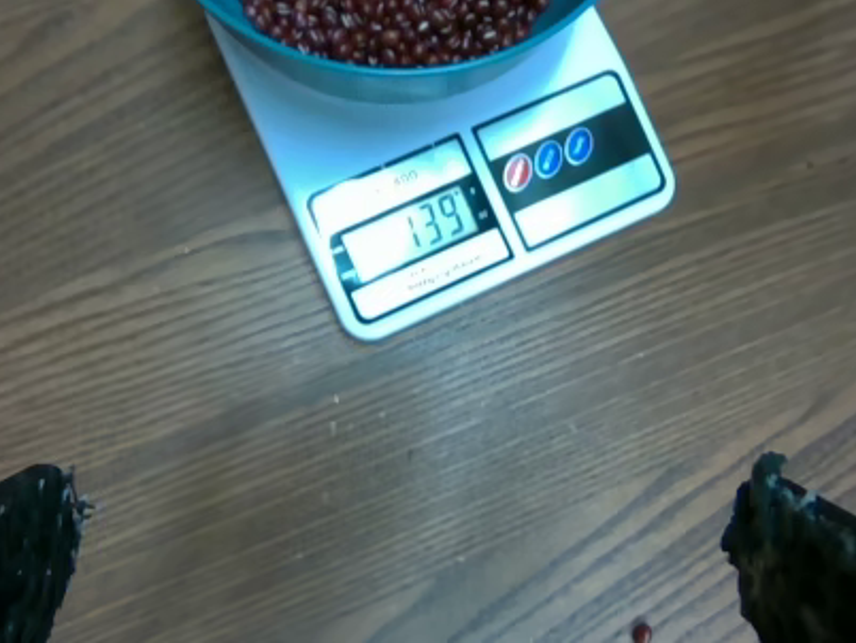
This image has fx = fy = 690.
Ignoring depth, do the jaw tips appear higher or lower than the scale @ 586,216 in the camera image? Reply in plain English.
The jaw tips are lower in the camera image.

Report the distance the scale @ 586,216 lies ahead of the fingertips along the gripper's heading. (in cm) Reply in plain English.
To be level with the scale @ 586,216, the gripper must still advance 19.5 cm.

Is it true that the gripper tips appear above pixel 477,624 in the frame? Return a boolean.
True.

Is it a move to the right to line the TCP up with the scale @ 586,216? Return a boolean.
True

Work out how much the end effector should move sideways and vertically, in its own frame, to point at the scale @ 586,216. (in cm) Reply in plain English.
To center the scale @ 586,216 on the tool axis, the gripper moves 7.1 cm right and 3.7 cm down.

